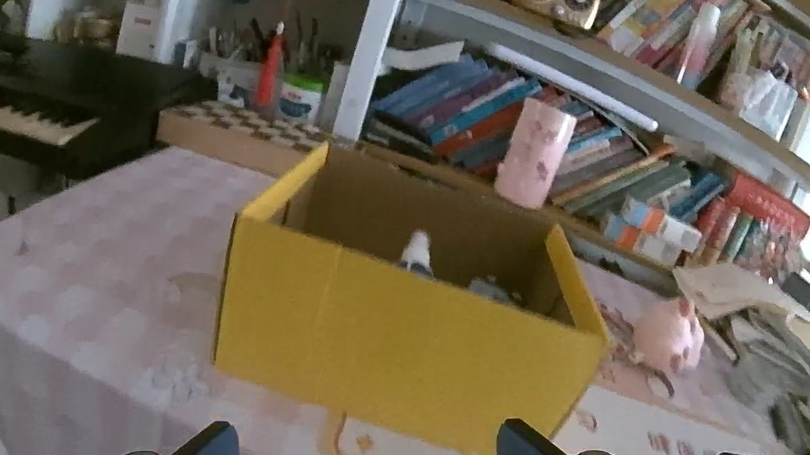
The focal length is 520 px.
Query: I'm wondering whether the yellow box is less wide than 10 centimeters. Yes or no?
Result: no
Query: Give me the range from the camera to the keyboard piano @ <77, 112>. In cm, please. Round it.
Result: 66
